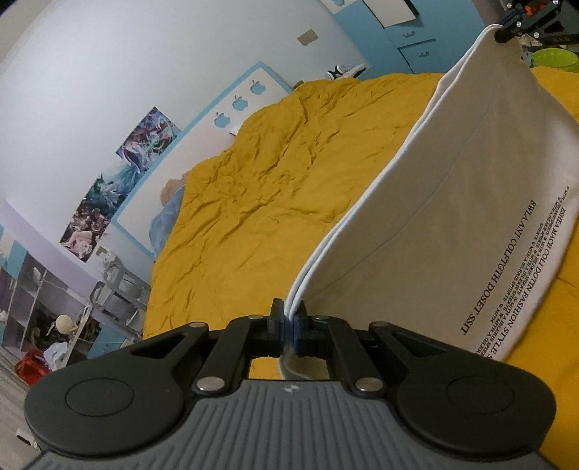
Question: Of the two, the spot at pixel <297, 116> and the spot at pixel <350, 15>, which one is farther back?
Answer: spot at pixel <350, 15>

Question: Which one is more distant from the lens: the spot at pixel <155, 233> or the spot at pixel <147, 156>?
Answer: spot at pixel <147, 156>

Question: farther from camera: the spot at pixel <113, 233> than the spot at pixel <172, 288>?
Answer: yes

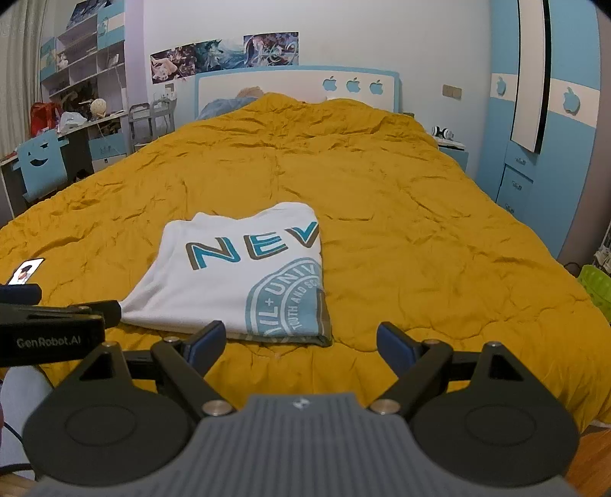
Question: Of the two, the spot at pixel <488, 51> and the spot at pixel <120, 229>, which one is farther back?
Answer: spot at pixel <488, 51>

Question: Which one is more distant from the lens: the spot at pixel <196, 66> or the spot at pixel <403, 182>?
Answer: spot at pixel <196, 66>

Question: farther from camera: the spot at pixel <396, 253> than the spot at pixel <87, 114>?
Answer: no

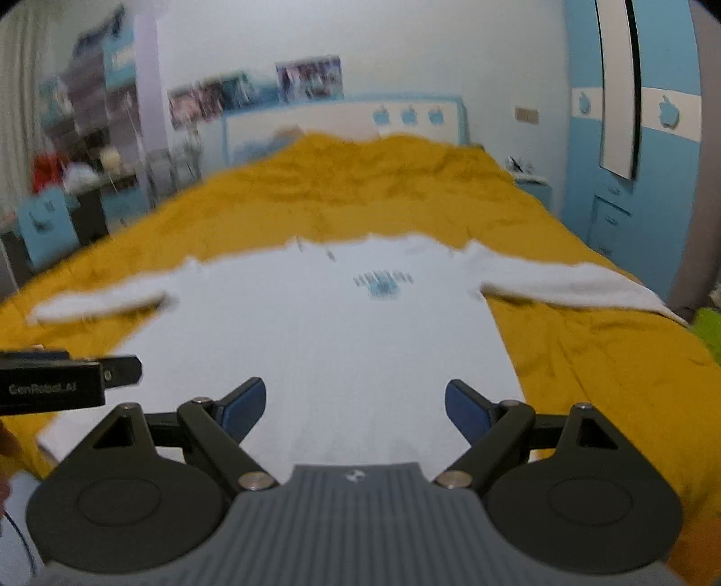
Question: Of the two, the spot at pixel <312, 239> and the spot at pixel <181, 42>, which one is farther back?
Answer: spot at pixel <181, 42>

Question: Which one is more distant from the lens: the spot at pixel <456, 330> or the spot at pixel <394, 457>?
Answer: spot at pixel <456, 330>

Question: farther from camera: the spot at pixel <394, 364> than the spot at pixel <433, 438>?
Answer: yes

